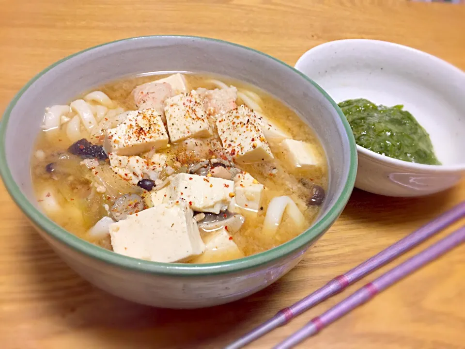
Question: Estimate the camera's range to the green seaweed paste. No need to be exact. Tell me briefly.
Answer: Its depth is about 32cm.

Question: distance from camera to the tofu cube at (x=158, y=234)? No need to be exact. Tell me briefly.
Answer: 22cm.

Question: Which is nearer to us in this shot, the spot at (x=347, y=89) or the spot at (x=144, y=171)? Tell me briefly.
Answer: The spot at (x=144, y=171), by the look of it.

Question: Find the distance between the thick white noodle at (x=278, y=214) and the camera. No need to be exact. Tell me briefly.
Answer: The depth is 26cm.

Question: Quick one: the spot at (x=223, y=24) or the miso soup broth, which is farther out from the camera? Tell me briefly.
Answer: I'd go with the spot at (x=223, y=24).

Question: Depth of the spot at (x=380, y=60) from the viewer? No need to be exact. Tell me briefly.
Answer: Estimated at 38cm.

